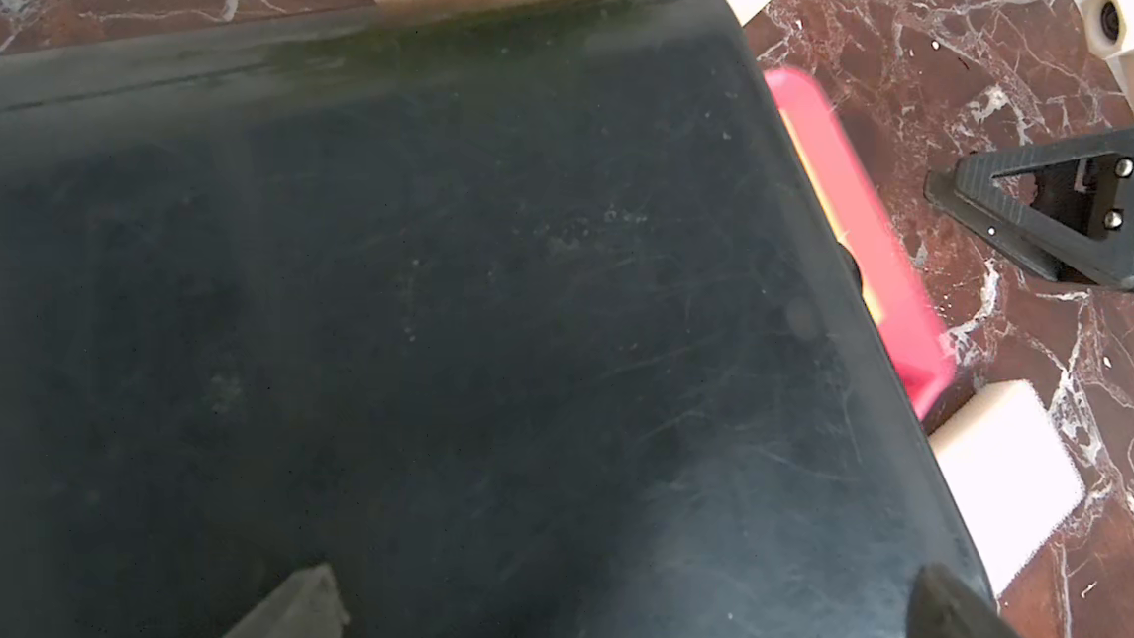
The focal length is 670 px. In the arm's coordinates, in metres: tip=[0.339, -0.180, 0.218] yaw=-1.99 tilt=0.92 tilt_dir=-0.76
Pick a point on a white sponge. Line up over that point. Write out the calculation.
White sponge: at (1001, 458)
Going straight down, the gripper lands at: (567, 588)
Gap right in the picture ≈ 0.315 m
Gap up in the picture ≈ 0.036 m
Picture right, in the arm's axes = (cos(yaw), sin(yaw)) = (cos(-1.99), sin(-1.99)) = (-0.407, -0.913)
Picture up, in the arm's axes = (-sin(yaw), cos(yaw)) = (0.913, -0.407)
Move = gap right × picture right + gap up × picture up = 0.315 × (-0.407, -0.913) + 0.036 × (0.913, -0.407) = (-0.095, -0.302) m
Target = tip + move = (0.339, -0.180) + (-0.095, -0.302) = (0.244, -0.482) m
Distance to move = √((-0.095)² + (-0.302)²) = 0.317 m
Already lined up (within 0.02 m)? 0.317 ≥ 0.02, so no
